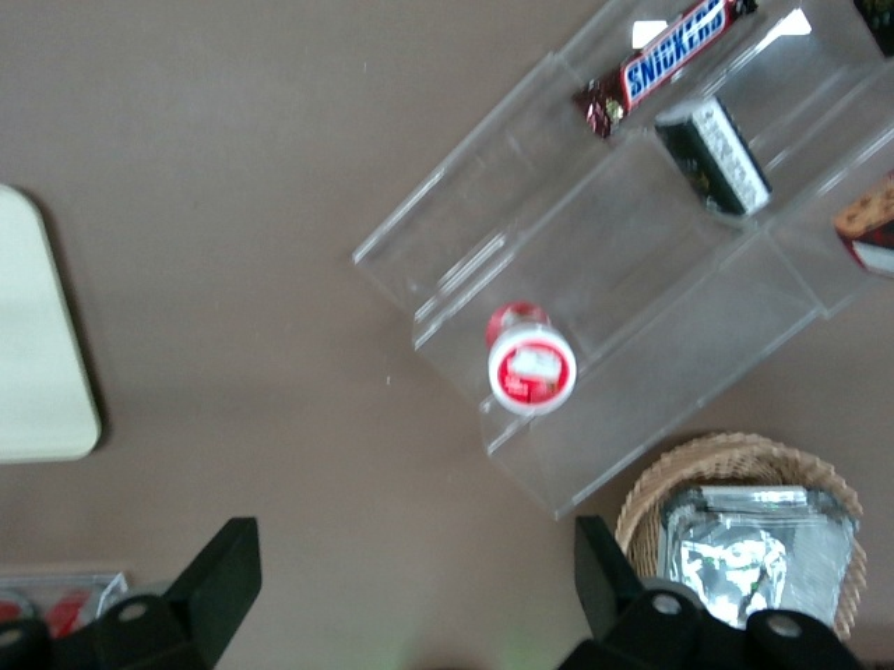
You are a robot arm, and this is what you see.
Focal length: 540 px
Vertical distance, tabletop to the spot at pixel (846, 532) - 76 millimeters
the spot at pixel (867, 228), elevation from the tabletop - 178 millimeters
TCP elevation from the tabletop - 354 millimeters
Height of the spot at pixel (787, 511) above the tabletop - 69 millimeters
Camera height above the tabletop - 486 millimeters
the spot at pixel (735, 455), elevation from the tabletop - 35 millimeters
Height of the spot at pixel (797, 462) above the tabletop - 36 millimeters
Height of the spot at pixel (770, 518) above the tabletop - 71 millimeters
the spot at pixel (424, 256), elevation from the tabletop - 0 millimeters
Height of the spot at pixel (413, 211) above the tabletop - 0 millimeters
